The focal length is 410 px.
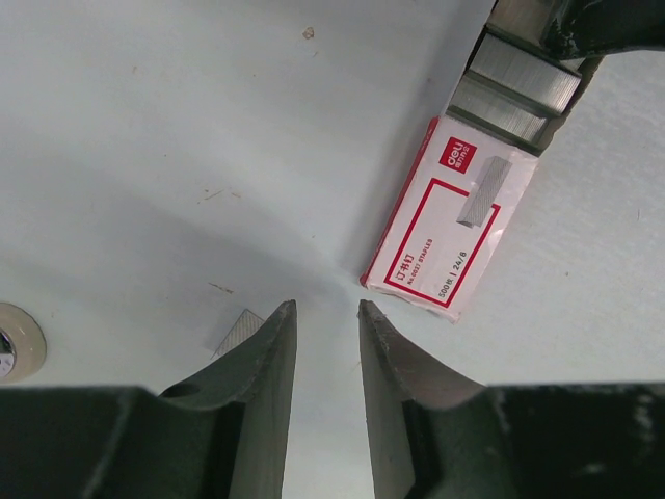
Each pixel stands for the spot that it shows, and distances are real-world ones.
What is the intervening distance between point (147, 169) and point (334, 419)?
0.129 metres

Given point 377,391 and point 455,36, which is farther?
point 455,36

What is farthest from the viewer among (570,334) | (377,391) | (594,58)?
(570,334)

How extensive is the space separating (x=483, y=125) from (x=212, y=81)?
0.319ft

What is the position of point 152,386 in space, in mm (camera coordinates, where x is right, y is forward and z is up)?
(-82, 179, -59)

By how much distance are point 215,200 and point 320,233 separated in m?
0.043

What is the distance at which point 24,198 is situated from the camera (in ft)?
0.537

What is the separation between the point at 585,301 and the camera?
0.509 feet

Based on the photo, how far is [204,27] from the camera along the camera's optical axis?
0.470 ft

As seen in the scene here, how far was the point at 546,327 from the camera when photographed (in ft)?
0.521

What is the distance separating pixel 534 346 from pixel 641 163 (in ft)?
0.253

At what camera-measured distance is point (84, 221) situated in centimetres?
16.4

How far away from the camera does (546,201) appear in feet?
0.484

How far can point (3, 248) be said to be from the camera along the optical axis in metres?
0.170

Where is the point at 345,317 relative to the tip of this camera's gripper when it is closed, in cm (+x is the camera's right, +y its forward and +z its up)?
(0.6, 1.5, -0.8)

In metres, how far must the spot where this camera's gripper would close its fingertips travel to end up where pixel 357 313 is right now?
0.018

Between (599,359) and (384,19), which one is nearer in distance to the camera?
(384,19)

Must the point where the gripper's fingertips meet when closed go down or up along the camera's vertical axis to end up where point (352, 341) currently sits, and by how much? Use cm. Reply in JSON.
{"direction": "down", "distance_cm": 1.9}

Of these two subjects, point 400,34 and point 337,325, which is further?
point 337,325

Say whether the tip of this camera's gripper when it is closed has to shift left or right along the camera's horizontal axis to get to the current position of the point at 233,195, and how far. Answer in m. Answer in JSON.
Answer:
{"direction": "left", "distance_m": 0.038}

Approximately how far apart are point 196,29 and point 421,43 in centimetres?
8.0

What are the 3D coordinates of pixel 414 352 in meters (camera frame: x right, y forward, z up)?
(0.018, 0.095, -0.023)

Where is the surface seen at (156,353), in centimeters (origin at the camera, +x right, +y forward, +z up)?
(-7.8, 17.5, -4.4)

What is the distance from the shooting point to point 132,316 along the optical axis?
0.172m

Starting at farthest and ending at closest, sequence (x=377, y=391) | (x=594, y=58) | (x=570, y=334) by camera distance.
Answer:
(x=570, y=334) → (x=594, y=58) → (x=377, y=391)

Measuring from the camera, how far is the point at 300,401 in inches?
6.89
